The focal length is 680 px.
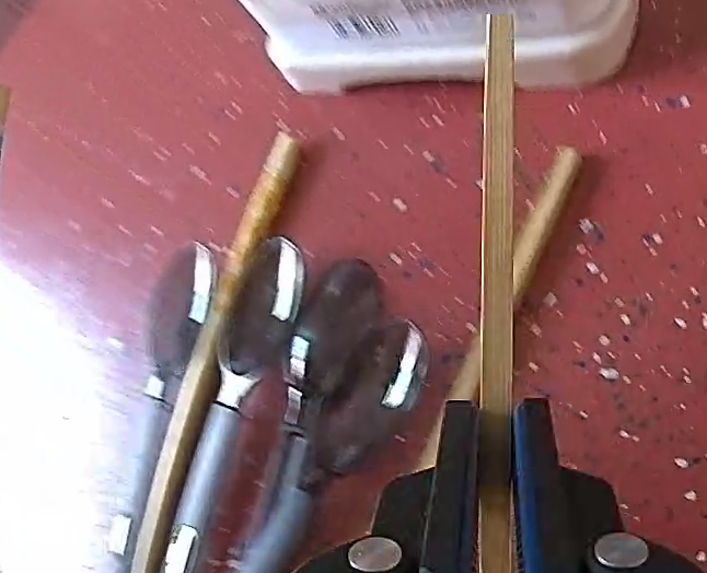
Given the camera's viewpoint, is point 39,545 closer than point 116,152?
Yes

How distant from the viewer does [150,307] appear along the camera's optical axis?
280 mm

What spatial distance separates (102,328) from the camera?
29.1 cm

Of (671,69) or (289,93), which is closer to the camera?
(671,69)

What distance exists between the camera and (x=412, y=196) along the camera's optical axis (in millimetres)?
241

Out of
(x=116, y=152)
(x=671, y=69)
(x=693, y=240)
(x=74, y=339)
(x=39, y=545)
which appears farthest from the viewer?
(x=116, y=152)

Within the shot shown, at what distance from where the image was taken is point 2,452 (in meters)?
0.29

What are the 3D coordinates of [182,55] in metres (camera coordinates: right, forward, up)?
(-0.102, 0.361, 0.128)

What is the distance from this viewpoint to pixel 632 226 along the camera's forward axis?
0.20m

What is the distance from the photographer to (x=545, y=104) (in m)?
0.23

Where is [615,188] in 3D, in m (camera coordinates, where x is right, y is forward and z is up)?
(0.084, 0.205, 0.032)

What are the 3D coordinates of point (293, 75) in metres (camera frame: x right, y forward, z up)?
(-0.028, 0.284, 0.091)

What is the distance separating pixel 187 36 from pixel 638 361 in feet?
1.01

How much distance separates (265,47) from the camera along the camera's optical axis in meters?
0.33

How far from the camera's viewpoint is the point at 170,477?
0.764 feet

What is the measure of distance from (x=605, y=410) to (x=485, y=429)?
7.9cm

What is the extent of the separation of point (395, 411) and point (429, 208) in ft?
0.25

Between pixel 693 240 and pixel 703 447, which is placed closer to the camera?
pixel 703 447

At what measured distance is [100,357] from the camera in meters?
0.28

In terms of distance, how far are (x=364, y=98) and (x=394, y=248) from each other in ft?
0.25

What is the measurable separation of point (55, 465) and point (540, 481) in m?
0.25

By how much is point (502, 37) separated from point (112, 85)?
12.28 inches

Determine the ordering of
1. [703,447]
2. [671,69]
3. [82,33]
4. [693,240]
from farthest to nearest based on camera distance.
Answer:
[82,33], [671,69], [693,240], [703,447]
